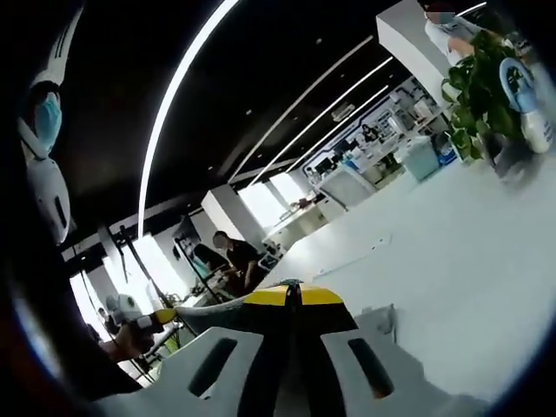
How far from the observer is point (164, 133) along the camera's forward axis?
81.40 inches

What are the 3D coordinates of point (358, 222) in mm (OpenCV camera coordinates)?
(310, 95, 770)

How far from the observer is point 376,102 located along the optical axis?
4.53 m

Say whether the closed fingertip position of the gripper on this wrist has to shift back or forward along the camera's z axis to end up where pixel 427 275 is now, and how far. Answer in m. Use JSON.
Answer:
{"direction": "forward", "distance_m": 0.107}

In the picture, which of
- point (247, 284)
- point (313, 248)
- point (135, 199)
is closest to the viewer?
point (313, 248)

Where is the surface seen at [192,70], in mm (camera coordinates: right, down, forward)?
(-1106, -1506, 1502)

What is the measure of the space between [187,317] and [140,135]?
8.635ft

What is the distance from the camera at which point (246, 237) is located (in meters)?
4.19

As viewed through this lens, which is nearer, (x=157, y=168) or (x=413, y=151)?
(x=413, y=151)

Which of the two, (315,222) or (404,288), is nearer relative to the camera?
(404,288)

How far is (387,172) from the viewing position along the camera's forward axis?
3987 millimetres

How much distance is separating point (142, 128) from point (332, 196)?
97.62 inches

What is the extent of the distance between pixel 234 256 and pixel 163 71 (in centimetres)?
246.5

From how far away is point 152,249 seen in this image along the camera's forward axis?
3.43 m

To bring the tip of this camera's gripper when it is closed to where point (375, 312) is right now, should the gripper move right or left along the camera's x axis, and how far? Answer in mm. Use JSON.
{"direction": "right", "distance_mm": 146}

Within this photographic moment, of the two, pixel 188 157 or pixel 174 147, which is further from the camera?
pixel 188 157

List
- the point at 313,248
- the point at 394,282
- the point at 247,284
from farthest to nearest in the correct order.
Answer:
the point at 247,284
the point at 313,248
the point at 394,282

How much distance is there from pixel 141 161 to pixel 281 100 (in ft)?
9.00

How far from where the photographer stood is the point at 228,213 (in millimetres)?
4260

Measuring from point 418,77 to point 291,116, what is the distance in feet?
9.96

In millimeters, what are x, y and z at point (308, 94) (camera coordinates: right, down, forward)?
(453, -2367, 3558)

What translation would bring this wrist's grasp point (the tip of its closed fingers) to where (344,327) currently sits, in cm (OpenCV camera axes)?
(1.1, -0.4, -6.9)

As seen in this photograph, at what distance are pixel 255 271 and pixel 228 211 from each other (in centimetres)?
244.7

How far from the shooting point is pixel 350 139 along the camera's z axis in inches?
186.54

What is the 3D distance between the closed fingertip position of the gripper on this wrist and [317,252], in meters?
0.71

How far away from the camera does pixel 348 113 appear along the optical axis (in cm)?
470.5

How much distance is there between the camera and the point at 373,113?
457.8 cm
